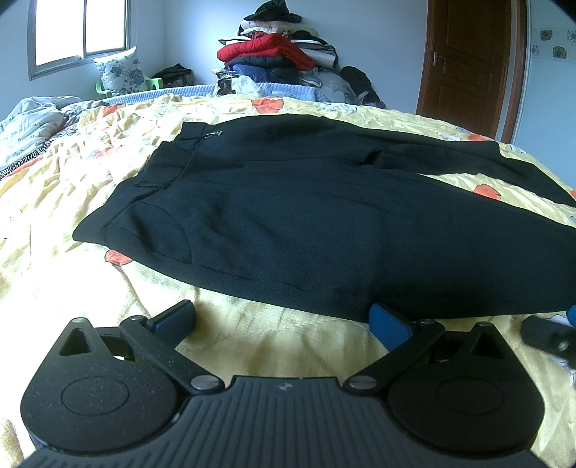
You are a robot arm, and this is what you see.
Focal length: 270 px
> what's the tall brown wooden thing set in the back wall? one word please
door
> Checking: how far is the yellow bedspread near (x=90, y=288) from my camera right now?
15cm.
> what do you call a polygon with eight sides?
a polygon with eight sides is called an octagon.
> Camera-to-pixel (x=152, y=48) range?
198cm.
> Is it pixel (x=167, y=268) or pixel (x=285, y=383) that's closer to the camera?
Pixel (x=285, y=383).
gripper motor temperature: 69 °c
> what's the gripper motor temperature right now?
the gripper motor is at 69 °c.
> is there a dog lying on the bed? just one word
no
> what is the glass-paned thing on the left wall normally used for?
it's used to let in daylight and fresh air.
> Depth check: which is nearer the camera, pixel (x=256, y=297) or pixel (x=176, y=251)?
Pixel (x=256, y=297).
